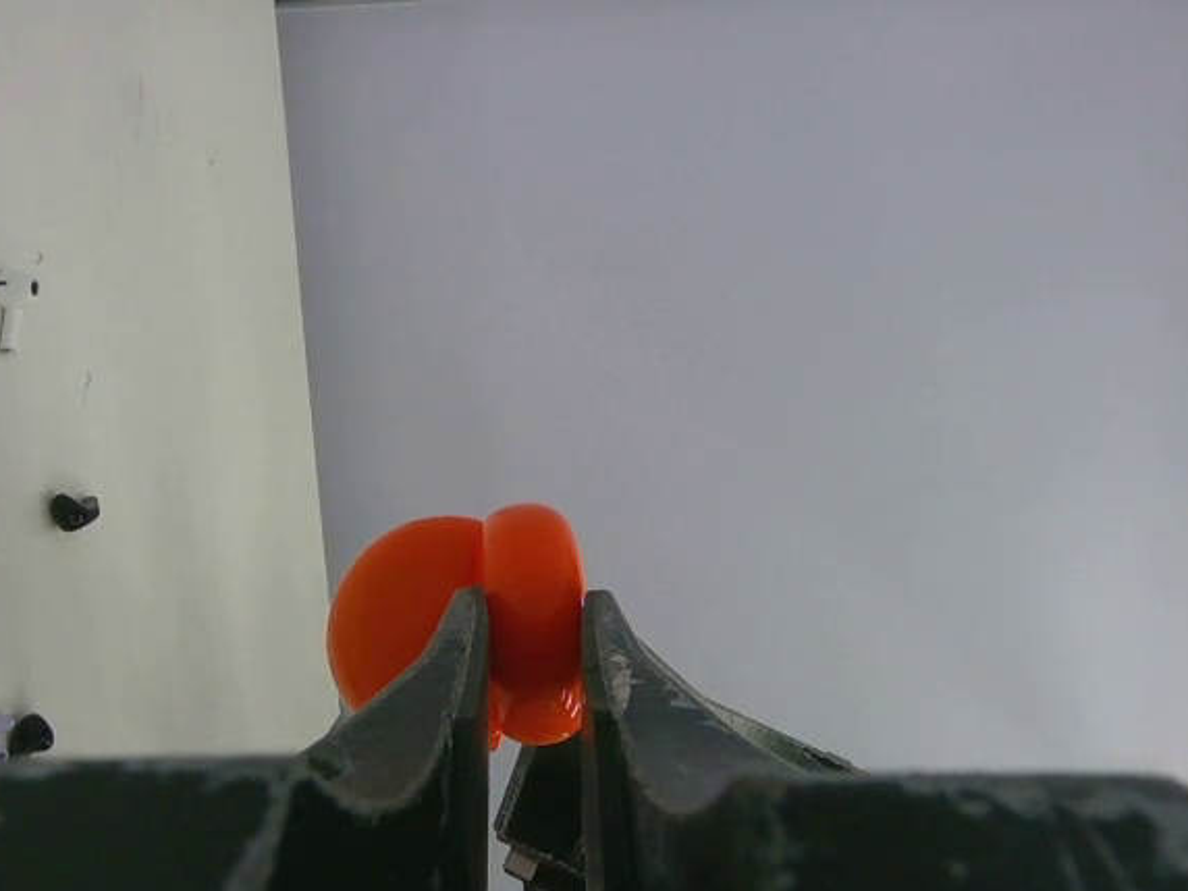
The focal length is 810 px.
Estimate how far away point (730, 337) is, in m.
0.805
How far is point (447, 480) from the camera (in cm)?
81.4
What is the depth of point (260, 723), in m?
0.563
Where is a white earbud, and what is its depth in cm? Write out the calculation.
Pixel: (13, 289)
Opposite edges: (14, 271), (14, 352)
Size in the image = 352 − 271 = 81 px
Physical size ≈ 3.2 cm
Distance = focal length × physical size / size in the image = 810 × 3.2 / 81 = 32.0 cm
